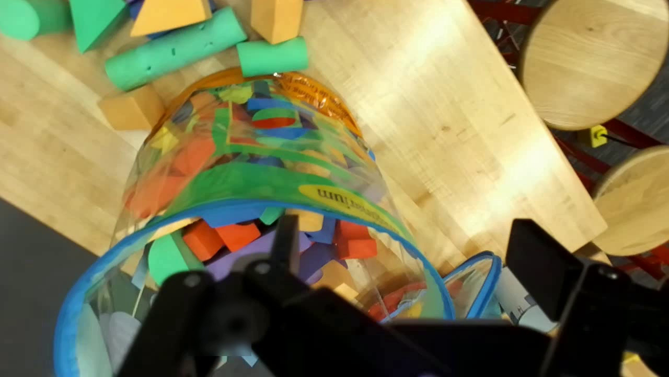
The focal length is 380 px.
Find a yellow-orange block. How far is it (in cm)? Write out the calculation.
Location: (133, 110)
Opposite edges: (107, 120), (162, 102)
Span in pixels = √((162 − 107)² + (120 − 102)²) = 58 px
True span ≈ 6.6 cm
Depth = focal length × true span ÷ span in pixels = 380 × 6.6 ÷ 58 = 43.2 cm
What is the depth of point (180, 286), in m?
0.102
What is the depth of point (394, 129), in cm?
52.2
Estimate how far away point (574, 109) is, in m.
0.917
